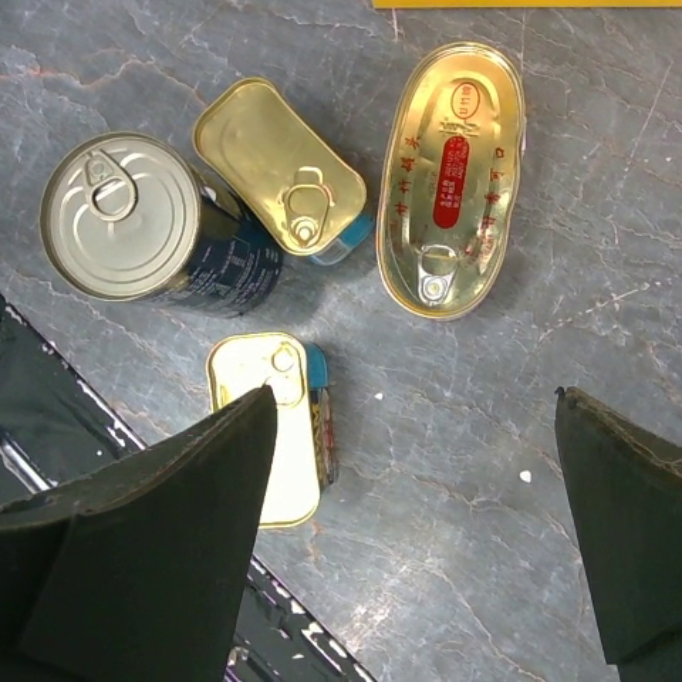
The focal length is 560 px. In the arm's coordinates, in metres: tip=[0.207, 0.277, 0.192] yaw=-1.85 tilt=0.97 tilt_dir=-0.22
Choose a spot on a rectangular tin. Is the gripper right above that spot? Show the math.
Rectangular tin: at (247, 361)
Spot straight below the gripper: (442, 395)
Offset right in the image ≈ -0.100 m
Offset up in the image ≈ 0.018 m
Image right, in the arm's axes = (cos(yaw), sin(yaw)) = (cos(-1.85), sin(-1.85)) = (-0.276, -0.961)
Image up, in the arm's axes = (-sin(yaw), cos(yaw)) = (0.961, -0.276)
Move = offset right × image right + offset up × image up = -0.100 × (-0.276, -0.961) + 0.018 × (0.961, -0.276) = (0.045, 0.091) m
Goal = tip + move = (0.207, 0.277) + (0.045, 0.091) = (0.252, 0.368) m
Length of the move = √(0.045² + 0.091²) = 0.102 m
Lined up (within 0.02 m)? 0.102 ≥ 0.02, so no
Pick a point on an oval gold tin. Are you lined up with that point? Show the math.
Oval gold tin: at (453, 157)
Spot straight below the gripper: (442, 395)
Offset right in the image ≈ 0.008 m
Offset up in the image ≈ 0.127 m
Image right, in the arm's axes = (cos(yaw), sin(yaw)) = (cos(-1.85), sin(-1.85)) = (-0.276, -0.961)
Image up, in the arm's axes = (-sin(yaw), cos(yaw)) = (0.961, -0.276)
Move = offset right × image right + offset up × image up = 0.008 × (-0.276, -0.961) + 0.127 × (0.961, -0.276) = (0.120, -0.043) m
Goal = tip + move = (0.207, 0.277) + (0.120, -0.043) = (0.327, 0.234) m
Length of the move = √(0.120² + (-0.043)²) = 0.127 m
Lined up (within 0.02 m)? 0.127 ≥ 0.02, so no
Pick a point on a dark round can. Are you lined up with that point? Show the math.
Dark round can: at (138, 226)
Spot straight below the gripper: (442, 395)
Offset right in the image ≈ -0.128 m
Offset up in the image ≈ 0.074 m
Image right, in the arm's axes = (cos(yaw), sin(yaw)) = (cos(-1.85), sin(-1.85)) = (-0.276, -0.961)
Image up, in the arm's axes = (-sin(yaw), cos(yaw)) = (0.961, -0.276)
Move = offset right × image right + offset up × image up = -0.128 × (-0.276, -0.961) + 0.074 × (0.961, -0.276) = (0.106, 0.103) m
Goal = tip + move = (0.207, 0.277) + (0.106, 0.103) = (0.313, 0.380) m
Length of the move = √(0.106² + 0.103²) = 0.148 m
Lined up (within 0.02 m)? 0.148 ≥ 0.02, so no
